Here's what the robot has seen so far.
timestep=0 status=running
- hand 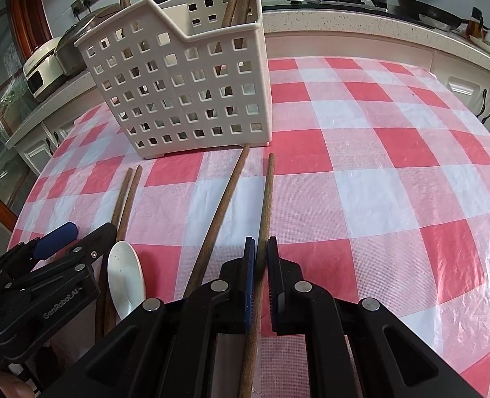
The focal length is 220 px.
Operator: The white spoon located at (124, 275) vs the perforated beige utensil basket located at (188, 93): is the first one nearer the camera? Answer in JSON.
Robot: {"estimate": true}
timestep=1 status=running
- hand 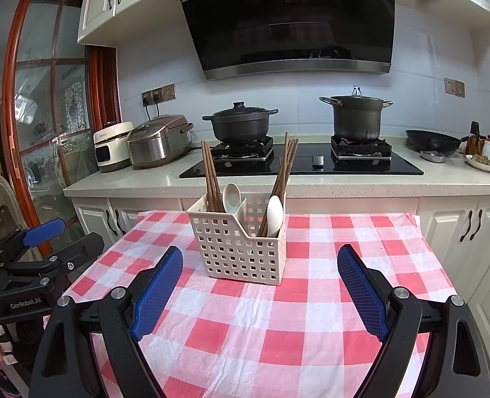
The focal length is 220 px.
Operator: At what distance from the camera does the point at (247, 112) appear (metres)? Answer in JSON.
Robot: {"estimate_m": 0.727}
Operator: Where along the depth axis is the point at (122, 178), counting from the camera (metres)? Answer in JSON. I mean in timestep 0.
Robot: {"estimate_m": 0.206}
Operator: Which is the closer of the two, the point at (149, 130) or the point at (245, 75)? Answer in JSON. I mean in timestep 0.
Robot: {"estimate": "point at (245, 75)"}
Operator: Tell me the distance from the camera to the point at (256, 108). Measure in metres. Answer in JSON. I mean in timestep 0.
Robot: {"estimate_m": 0.156}
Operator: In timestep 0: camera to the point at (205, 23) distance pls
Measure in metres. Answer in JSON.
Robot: {"estimate_m": 0.154}
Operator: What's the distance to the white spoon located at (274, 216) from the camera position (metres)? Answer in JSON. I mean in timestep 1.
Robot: {"estimate_m": 0.320}
